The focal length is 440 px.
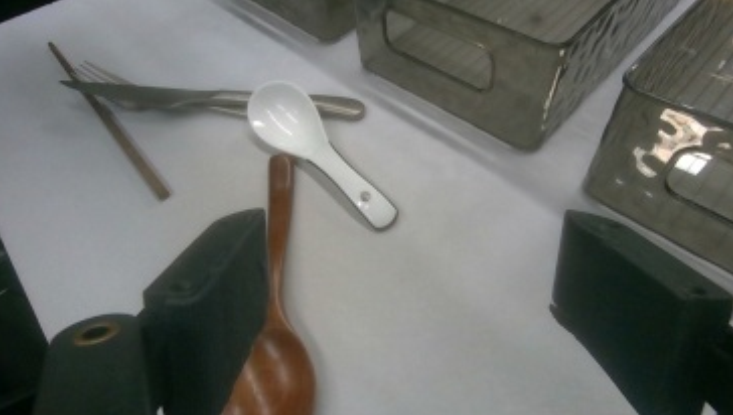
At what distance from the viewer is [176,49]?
0.380 meters

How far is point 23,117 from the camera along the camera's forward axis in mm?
345

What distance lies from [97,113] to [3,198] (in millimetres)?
87

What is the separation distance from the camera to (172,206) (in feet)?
0.902

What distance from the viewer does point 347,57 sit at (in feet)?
1.136

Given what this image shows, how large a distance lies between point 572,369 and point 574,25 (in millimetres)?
268

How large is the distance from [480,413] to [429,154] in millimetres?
153

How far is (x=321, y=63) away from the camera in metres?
0.345

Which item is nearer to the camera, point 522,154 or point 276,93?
point 522,154

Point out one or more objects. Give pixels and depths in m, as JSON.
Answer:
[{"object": "wooden spoon", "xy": [274, 347], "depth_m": 0.195}, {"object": "white spoon", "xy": [309, 140], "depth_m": 0.280}]

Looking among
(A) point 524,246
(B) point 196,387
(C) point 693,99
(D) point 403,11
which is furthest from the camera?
(C) point 693,99

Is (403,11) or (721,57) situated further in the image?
(721,57)

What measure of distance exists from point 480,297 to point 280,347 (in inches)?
3.91

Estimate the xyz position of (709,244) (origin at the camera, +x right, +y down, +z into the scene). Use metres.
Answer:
(0.163, 0.018, 0.205)

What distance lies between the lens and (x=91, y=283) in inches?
9.78

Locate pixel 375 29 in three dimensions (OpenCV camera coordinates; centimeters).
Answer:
(0.6, -11.9, 29.2)

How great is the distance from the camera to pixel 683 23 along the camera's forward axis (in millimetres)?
215

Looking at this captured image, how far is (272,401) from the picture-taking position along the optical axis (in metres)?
0.180
